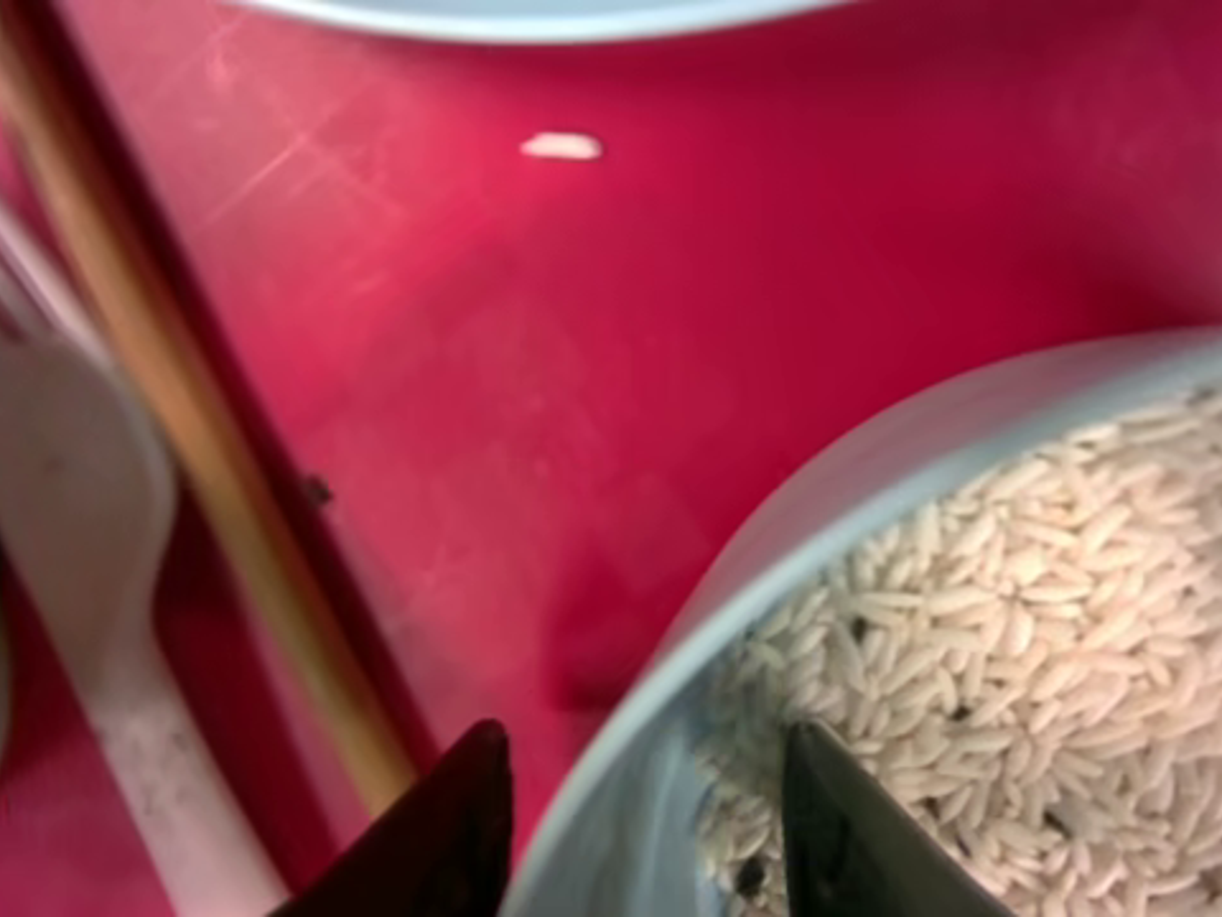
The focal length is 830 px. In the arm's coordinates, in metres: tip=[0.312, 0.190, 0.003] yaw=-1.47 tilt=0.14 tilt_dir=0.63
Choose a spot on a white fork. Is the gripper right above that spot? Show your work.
White fork: at (72, 513)
Where the gripper would land: (644, 759)
Gap right in the picture ≈ -0.072 m
Gap up in the picture ≈ 0.025 m
Picture right, in the arm's axes = (cos(yaw), sin(yaw)) = (cos(-1.47), sin(-1.47)) = (0.101, -0.995)
Picture up, in the arm's axes = (-sin(yaw), cos(yaw)) = (0.995, 0.101)
Move = gap right × picture right + gap up × picture up = -0.072 × (0.101, -0.995) + 0.025 × (0.995, 0.101) = (0.018, 0.074) m
Goal = tip + move = (0.312, 0.190) + (0.018, 0.074) = (0.330, 0.264) m
Distance to move = √(0.018² + 0.074²) = 0.076 m
Lined up (within 0.02 m)? 0.076 ≥ 0.02, so no
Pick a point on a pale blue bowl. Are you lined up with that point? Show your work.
Pale blue bowl: at (859, 513)
Where the gripper would land: (644, 759)
Gap right in the picture ≈ 0.021 m
Gap up in the picture ≈ 0.032 m
Picture right, in the arm's axes = (cos(yaw), sin(yaw)) = (cos(-1.47), sin(-1.47)) = (0.101, -0.995)
Picture up, in the arm's axes = (-sin(yaw), cos(yaw)) = (0.995, 0.101)
Move = gap right × picture right + gap up × picture up = 0.021 × (0.101, -0.995) + 0.032 × (0.995, 0.101) = (0.034, -0.018) m
Goal = tip + move = (0.312, 0.190) + (0.034, -0.018) = (0.346, 0.172) m
Distance to move = √(0.034² + (-0.018)²) = 0.038 m
Lined up (within 0.02 m)? 0.038 ≥ 0.02, so no
